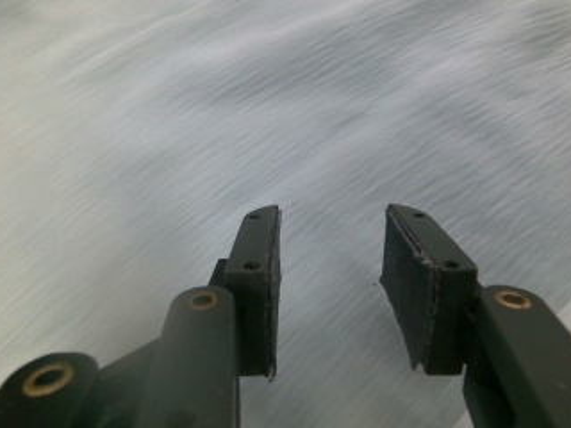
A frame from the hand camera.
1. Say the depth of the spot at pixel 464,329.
7.6 centimeters
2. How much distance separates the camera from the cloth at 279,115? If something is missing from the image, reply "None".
19.6 centimeters
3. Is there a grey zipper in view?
nope
